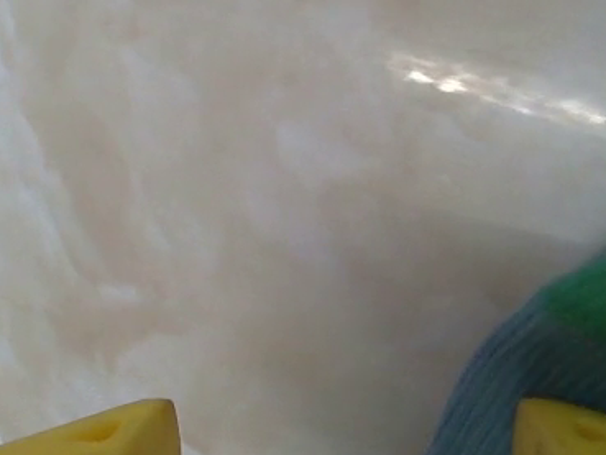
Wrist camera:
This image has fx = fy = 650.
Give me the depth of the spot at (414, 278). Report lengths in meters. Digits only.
0.111
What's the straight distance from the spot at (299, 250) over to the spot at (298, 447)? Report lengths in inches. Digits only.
1.7
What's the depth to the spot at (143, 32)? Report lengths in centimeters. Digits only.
13.5
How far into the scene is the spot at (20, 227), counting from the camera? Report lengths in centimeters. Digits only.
17.6
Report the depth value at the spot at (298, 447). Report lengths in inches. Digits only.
5.4
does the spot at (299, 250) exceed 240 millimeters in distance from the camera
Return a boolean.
False
